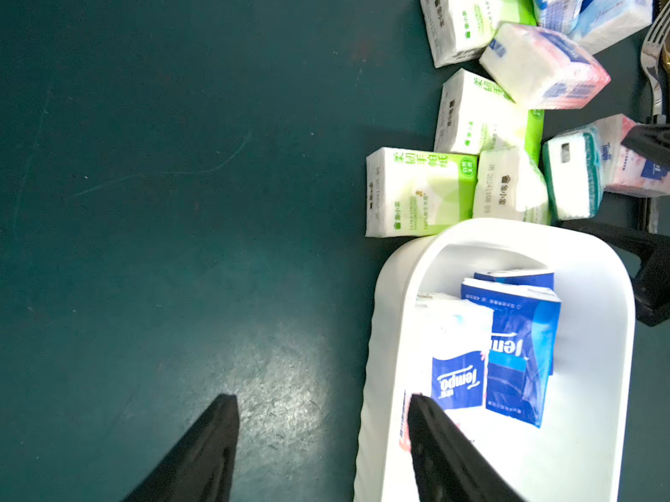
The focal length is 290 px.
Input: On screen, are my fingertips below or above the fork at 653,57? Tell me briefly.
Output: In the photo, the fingertips are below the fork at 653,57.
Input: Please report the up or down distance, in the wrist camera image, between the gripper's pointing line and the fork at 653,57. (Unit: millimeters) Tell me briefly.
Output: Go 117 mm up.
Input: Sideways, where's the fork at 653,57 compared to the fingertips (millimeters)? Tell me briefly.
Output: Close to 303 mm right.
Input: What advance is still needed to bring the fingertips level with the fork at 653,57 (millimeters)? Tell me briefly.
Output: Approximately 250 mm.
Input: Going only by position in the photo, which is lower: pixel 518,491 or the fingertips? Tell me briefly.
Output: Pixel 518,491 is lower in the photo.
